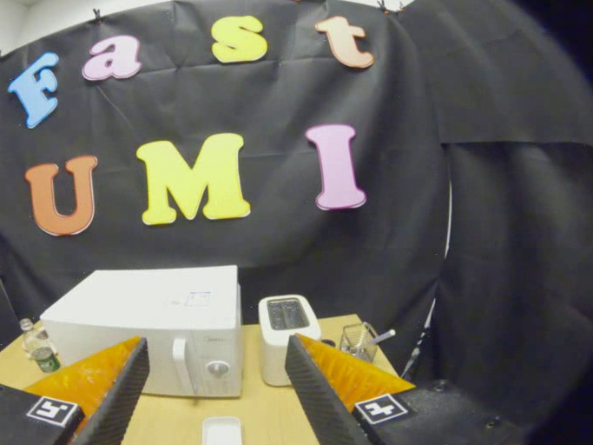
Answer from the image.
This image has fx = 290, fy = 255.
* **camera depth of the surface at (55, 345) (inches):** 14
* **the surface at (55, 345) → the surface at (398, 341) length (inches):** 48
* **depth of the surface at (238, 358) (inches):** 18
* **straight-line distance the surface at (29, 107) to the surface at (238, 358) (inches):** 46
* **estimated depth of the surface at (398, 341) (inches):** 41
